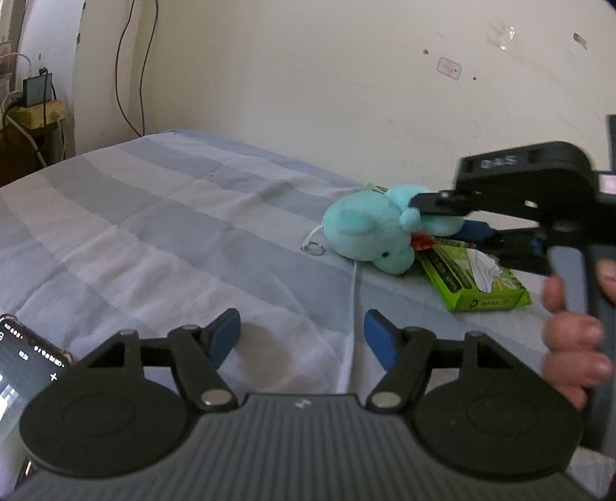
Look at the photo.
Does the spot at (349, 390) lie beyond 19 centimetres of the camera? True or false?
False

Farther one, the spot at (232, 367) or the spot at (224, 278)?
spot at (224, 278)

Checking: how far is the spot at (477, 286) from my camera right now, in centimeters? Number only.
20.4

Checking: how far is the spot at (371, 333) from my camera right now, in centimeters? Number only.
12.8

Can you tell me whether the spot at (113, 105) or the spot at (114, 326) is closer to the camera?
spot at (114, 326)

